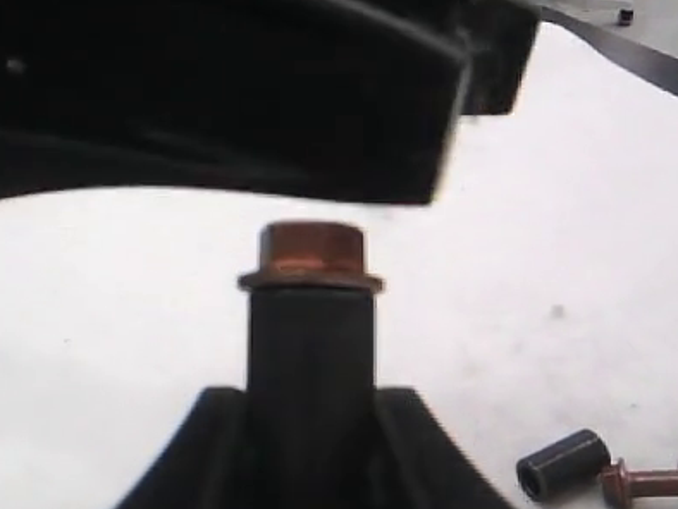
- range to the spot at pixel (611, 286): 45.4 cm.
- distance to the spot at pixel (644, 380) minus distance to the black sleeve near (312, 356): 28.7 cm.
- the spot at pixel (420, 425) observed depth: 10.5 cm.
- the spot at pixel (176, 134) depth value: 12.1 cm.
